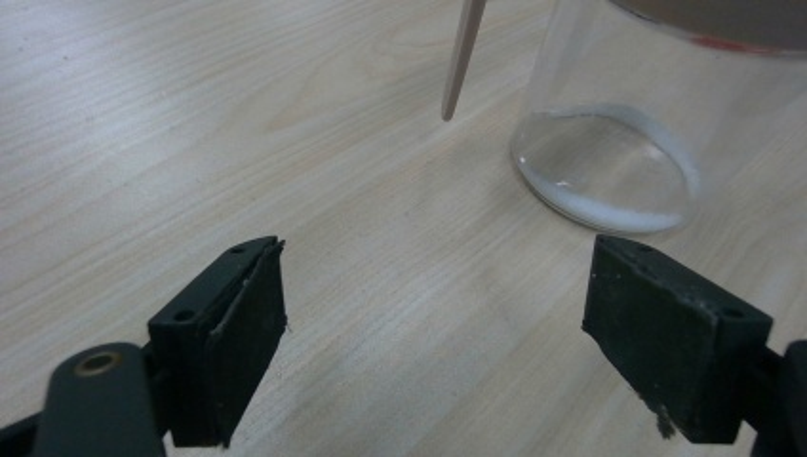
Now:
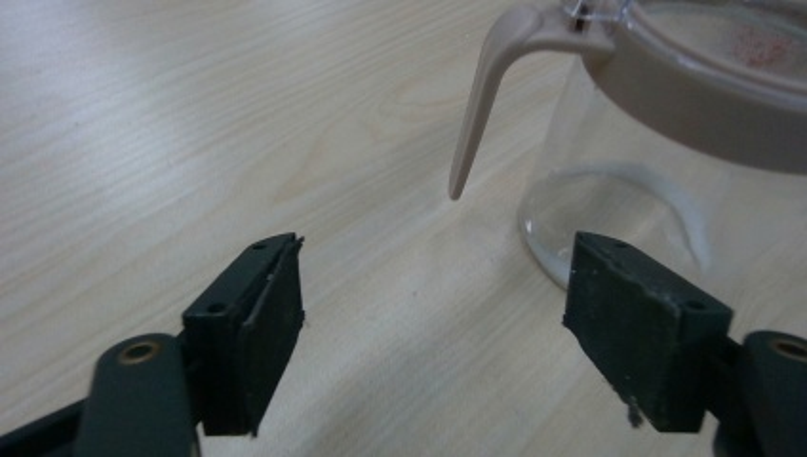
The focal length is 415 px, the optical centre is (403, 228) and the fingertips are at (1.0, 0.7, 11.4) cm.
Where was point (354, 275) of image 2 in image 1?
[348, 195]
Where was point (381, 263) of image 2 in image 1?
[374, 186]
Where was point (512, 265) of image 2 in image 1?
[504, 189]
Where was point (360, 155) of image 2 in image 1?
[354, 89]
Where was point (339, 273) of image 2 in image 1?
[334, 193]
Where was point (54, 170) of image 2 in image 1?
[42, 100]
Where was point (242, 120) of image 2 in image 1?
[235, 57]
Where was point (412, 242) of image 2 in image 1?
[405, 167]
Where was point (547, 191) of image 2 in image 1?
[538, 127]
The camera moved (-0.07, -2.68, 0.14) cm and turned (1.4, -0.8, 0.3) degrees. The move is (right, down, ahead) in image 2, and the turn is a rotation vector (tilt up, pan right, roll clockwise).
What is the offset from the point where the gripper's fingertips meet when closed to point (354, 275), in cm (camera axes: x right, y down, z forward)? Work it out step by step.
Same point in image 1: (348, 195)
Lens distortion: small
With the camera's turn undone = (348, 195) rotated by (-1.4, 0.8, -0.3) degrees = (354, 206)
Parallax in y = 206 − 275 = -69 px
Pixels from centre = 206 − 228 = -22 px
Depth = (focal length × move down − pixels from centre × move ahead) ÷ parallax = (415 × (-2.68) − (-22) × 0.14) ÷ (-69) = (-1112.2 − (-3.08)) ÷ (-69) = -1109.12 ÷ (-69) = 16.1 cm
Right of the camera = (x − centre x) × depth ÷ focal length = (354 − 403) × 16.1 ÷ 415 = -1.9 cm
Down from the camera = (y − centre y) × depth ÷ focal length = (275 − 228) × 16.1 ÷ 415 = 1.8 cm
Offset = (right, down, depth) − fingertips = (-1.9, 1.8, 16.1) − (1.0, 0.7, 11.4) = (-2.9, 1.1, 4.7) cm
Between the fingers? no
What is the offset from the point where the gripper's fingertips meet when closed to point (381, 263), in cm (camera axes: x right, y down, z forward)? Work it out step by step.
Same point in image 1: (374, 186)
Lens distortion: small
With the camera's turn undone = (374, 186) rotated by (-1.4, 0.8, -0.3) degrees = (380, 196)
Parallax in y = 196 − 263 = -67 px
Pixels from centre = 196 − 228 = -32 px
Depth = (focal length × move down − pixels from centre × move ahead) ÷ parallax = (415 × (-2.68) − (-32) × 0.14) ÷ (-67) = (-1112.2 − (-4.48)) ÷ (-67) = -1107.72 ÷ (-67) = 16.5 cm
Right of the camera = (x − centre x) × depth ÷ focal length = (381 − 403) × 16.5 ÷ 415 = -0.9 cm
Down from the camera = (y − centre y) × depth ÷ focal length = (263 − 228) × 16.5 ÷ 415 = 1.4 cm
Offset = (right, down, depth) − fingertips = (-0.9, 1.4, 16.5) − (1.0, 0.7, 11.4) = (-1.9, 0.7, 5.1) cm
Between the fingers? no
